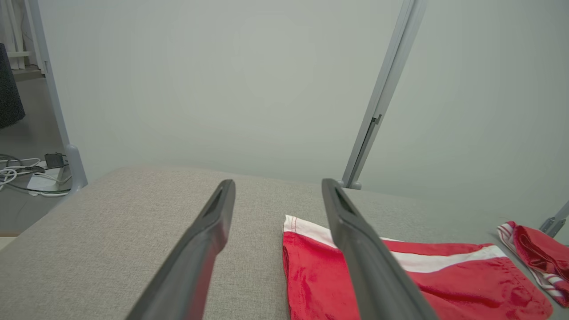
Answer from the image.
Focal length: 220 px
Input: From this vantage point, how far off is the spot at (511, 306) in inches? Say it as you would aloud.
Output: Nine inches
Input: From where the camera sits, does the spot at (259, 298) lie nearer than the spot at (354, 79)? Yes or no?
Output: Yes
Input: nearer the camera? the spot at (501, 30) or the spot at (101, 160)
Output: The spot at (501, 30)
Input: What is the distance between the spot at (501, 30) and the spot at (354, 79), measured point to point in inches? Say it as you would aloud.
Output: Eighteen inches
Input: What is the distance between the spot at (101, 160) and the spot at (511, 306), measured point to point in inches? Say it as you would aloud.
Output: Forty-three inches
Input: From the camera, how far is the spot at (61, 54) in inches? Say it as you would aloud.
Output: Twenty-three inches
